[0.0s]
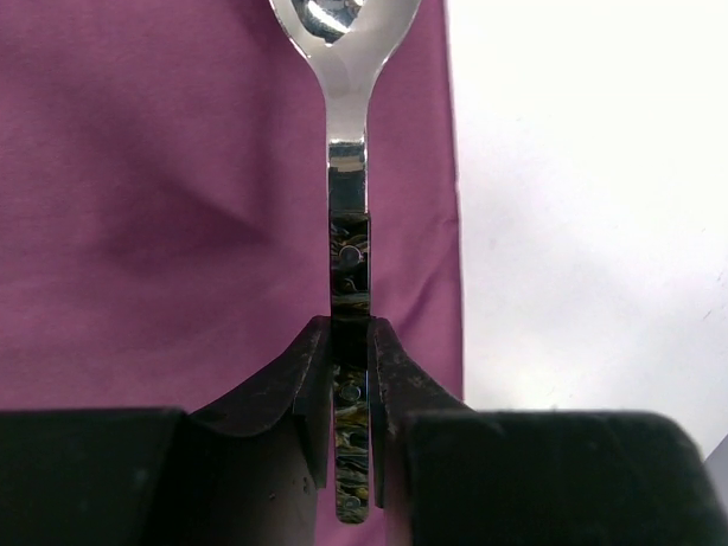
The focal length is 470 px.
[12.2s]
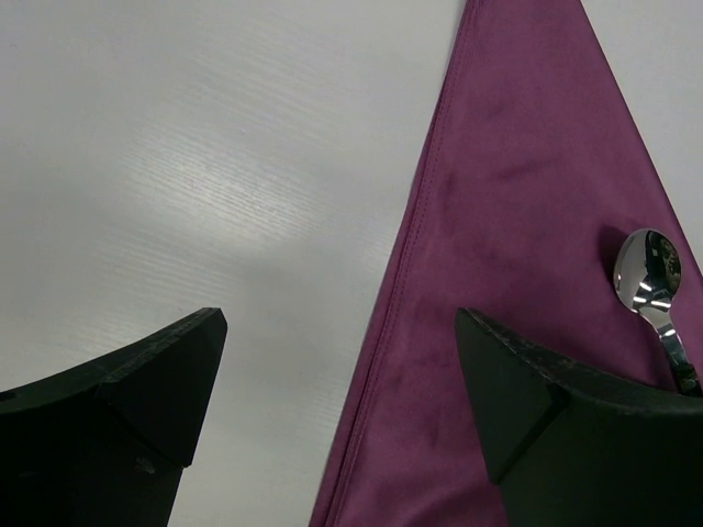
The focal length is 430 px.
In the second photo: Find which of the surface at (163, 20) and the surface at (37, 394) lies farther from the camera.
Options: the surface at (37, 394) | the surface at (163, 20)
the surface at (163, 20)
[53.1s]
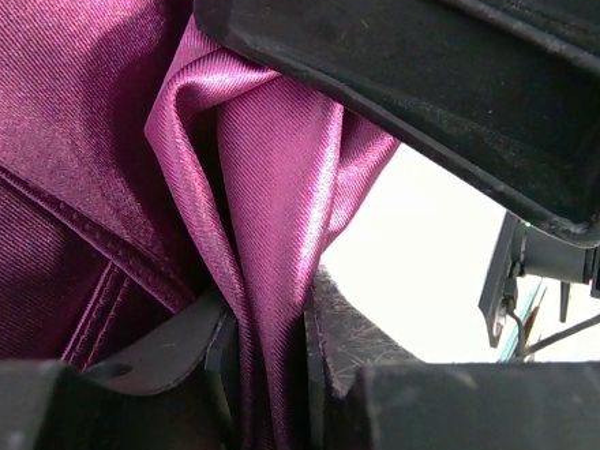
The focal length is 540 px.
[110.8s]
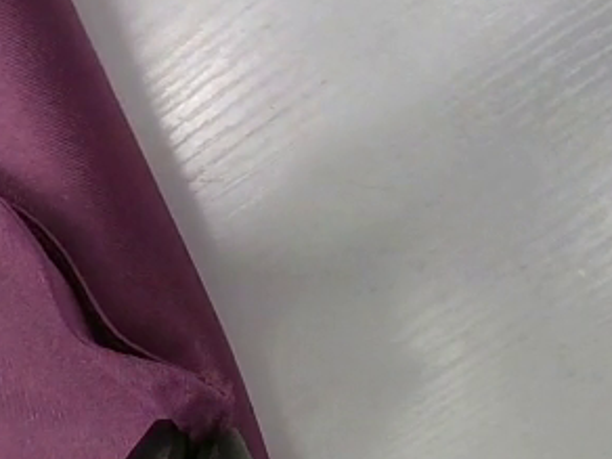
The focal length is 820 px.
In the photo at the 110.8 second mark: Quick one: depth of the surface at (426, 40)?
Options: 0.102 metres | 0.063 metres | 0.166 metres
0.166 metres
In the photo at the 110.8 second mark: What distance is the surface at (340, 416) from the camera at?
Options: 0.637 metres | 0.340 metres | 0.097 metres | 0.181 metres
0.181 metres
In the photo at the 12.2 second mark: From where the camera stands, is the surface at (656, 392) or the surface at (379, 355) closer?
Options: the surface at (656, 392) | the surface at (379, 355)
the surface at (656, 392)
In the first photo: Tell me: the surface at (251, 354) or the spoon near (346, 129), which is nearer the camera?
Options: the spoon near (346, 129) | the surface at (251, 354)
the spoon near (346, 129)
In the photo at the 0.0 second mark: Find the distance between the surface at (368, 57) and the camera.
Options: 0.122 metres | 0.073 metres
0.122 metres
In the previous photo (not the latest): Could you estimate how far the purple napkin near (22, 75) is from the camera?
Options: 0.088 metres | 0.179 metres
0.088 metres
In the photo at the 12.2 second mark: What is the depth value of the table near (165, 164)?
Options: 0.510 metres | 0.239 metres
0.239 metres
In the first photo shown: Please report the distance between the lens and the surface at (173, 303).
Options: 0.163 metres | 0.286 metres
0.163 metres
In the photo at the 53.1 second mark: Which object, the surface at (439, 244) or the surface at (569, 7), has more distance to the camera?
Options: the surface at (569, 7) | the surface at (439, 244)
the surface at (439, 244)
